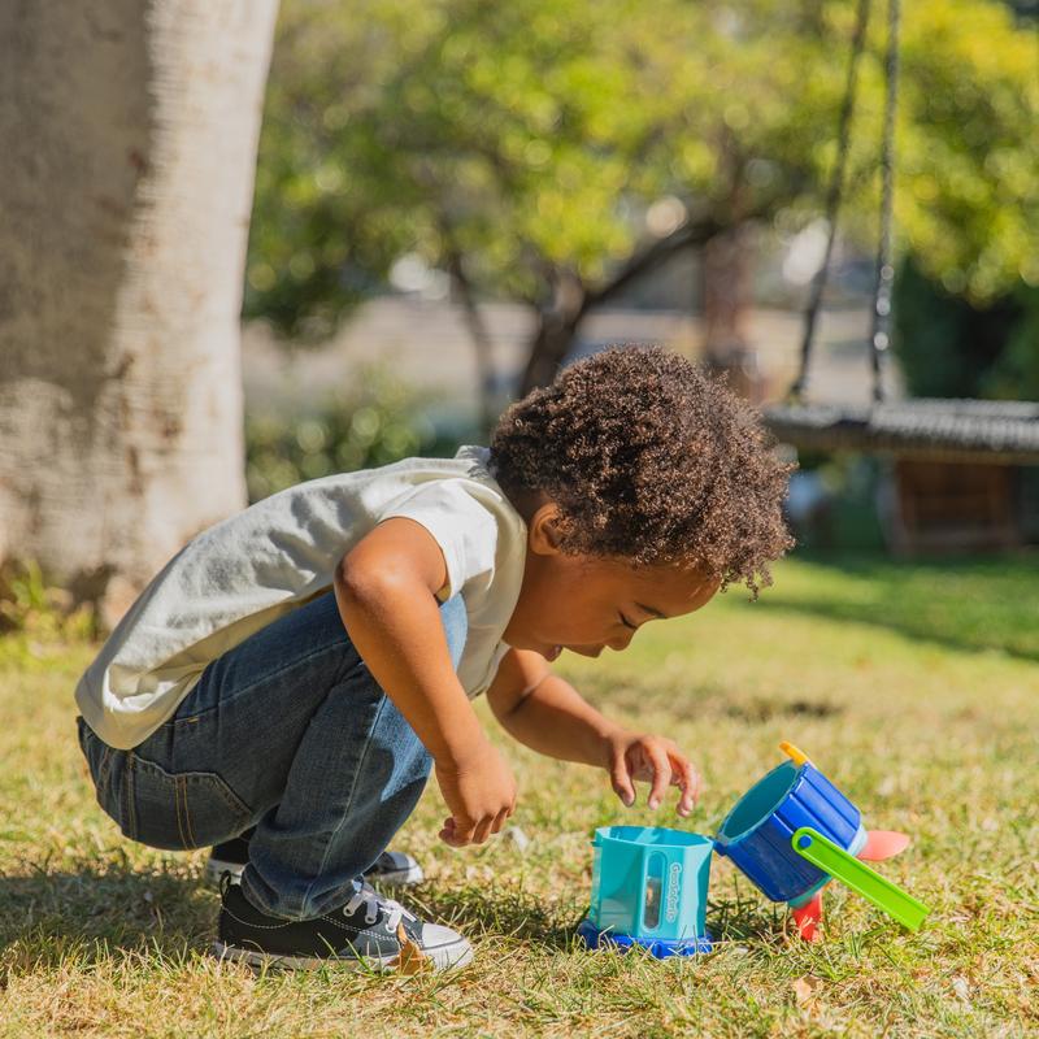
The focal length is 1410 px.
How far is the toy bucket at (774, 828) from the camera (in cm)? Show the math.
Edge pixels: (748, 879), (839, 790)
Physical span ≈ 18.9 cm
Apparent span = √((839 − 748)² + (879 − 790)²) = 127 px
Depth = focal length × physical span / apparent span = 1410 × 18.9 / 127 = 209.8 cm
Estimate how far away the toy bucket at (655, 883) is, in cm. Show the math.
Edge pixels: (591, 887), (708, 887)
Physical span ≈ 17.7 cm
Apparent span = 708 − 591 = 117 px
Depth = focal length × physical span / apparent span = 1410 × 17.7 / 117 = 213.3 cm
